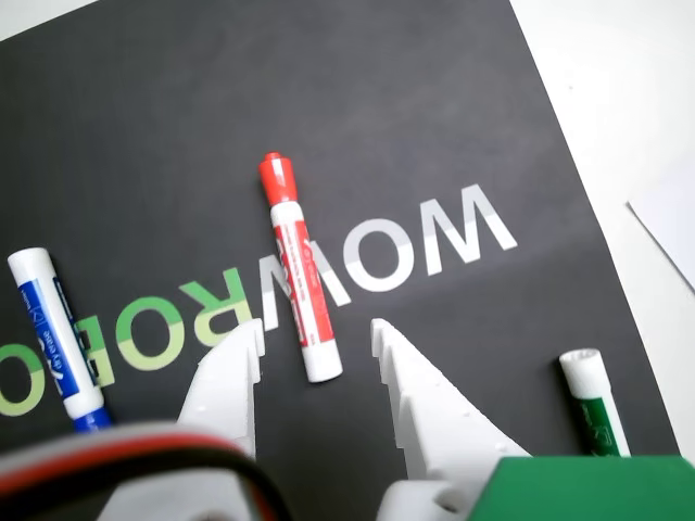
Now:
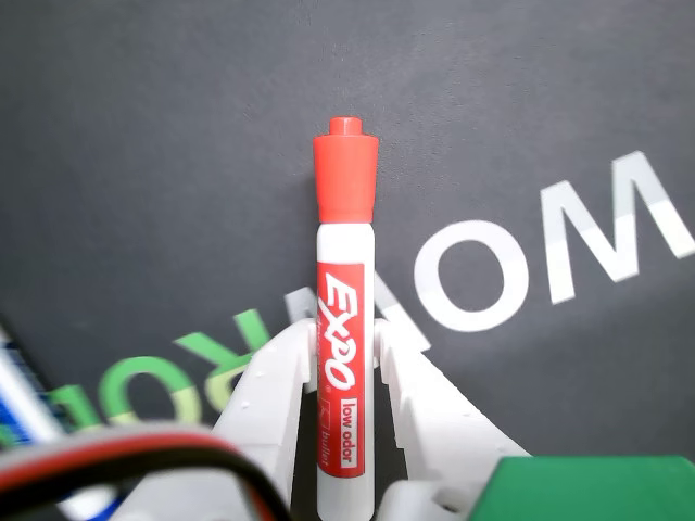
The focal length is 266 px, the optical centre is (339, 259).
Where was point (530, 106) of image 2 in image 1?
[413, 158]
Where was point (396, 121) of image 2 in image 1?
[336, 160]
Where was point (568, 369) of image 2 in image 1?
[441, 320]
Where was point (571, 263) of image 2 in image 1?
[439, 249]
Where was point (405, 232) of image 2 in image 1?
[338, 224]
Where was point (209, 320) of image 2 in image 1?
[204, 274]
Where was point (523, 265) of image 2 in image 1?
[411, 249]
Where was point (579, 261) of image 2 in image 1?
[444, 248]
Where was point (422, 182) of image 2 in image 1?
[350, 195]
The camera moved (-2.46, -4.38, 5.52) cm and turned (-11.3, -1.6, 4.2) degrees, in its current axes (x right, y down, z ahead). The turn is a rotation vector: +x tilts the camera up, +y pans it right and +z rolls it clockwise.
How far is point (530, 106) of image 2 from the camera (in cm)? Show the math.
Match in image 1: (413, 158)
Lens distortion: small
With the camera's turn undone = (413, 158) rotated by (11.3, 1.6, -4.2) degrees = (419, 85)
Shift in x = 419 - 530 = -111 px
Pixels from centre = 419 - 339 = 80 px
Depth = (focal length · move right - pixels from centre · move ahead) / shift = (266 · (-2.46) - 80 · 5.52) / (-111) = (-654.36 - 441.6) / (-111) = -1095.96 / (-111) = 9.9 cm
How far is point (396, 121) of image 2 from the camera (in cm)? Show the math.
Match in image 1: (336, 160)
Lens distortion: small
With the camera's turn undone = (336, 160) rotated by (11.3, 1.6, -4.2) degrees = (333, 95)
Shift in x = 333 - 396 = -63 px
Pixels from centre = 333 - 339 = -6 px
Depth = (focal length · move right - pixels from centre · move ahead) / shift = (266 · (-2.46) - (-6) · 5.52) / (-63) = (-654.36 - (-33.12)) / (-63) = -621.24 / (-63) = 9.9 cm
